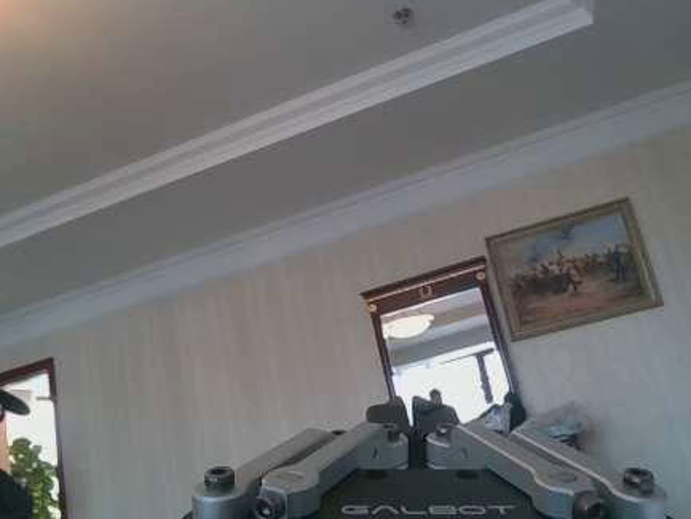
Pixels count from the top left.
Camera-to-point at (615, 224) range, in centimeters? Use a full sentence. From where the picture was taken, the point at (615, 224) is about 335cm away.
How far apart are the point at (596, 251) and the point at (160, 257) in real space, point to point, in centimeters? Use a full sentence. Taking depth into account, the point at (596, 251) and the point at (160, 257) are 271cm apart.
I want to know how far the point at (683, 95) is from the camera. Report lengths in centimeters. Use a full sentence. The camera is separated from the point at (683, 95) by 335cm.
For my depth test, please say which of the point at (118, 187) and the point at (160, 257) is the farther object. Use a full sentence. Of the point at (118, 187) and the point at (160, 257), the one with the larger depth is the point at (160, 257).
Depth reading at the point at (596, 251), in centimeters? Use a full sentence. The depth of the point at (596, 251) is 335cm.
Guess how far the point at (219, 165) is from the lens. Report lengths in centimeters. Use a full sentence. From the lens, the point at (219, 165) is about 315cm away.
